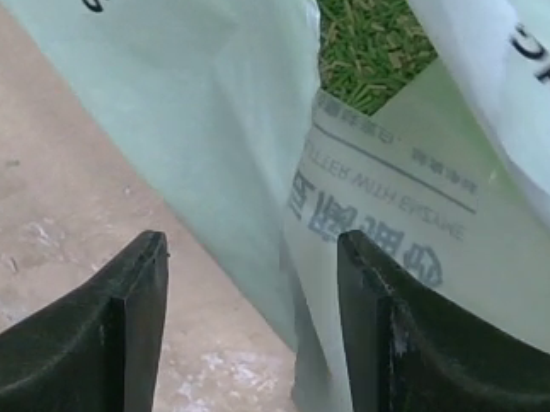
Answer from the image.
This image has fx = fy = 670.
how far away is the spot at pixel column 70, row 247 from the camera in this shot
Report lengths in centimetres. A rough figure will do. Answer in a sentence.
The spot at pixel column 70, row 247 is at a depth of 34cm.
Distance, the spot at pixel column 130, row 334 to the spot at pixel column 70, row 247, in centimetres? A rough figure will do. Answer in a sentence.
As the crow flies, the spot at pixel column 130, row 334 to the spot at pixel column 70, row 247 is 25cm.
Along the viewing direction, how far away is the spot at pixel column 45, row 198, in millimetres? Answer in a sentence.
From the lens, the spot at pixel column 45, row 198 is about 332mm away.
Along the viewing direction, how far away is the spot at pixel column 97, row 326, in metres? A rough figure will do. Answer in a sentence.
The range from the camera to the spot at pixel column 97, row 326 is 0.09m.
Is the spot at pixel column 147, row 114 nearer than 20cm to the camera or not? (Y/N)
Y.
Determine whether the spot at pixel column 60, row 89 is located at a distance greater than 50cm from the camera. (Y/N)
N.
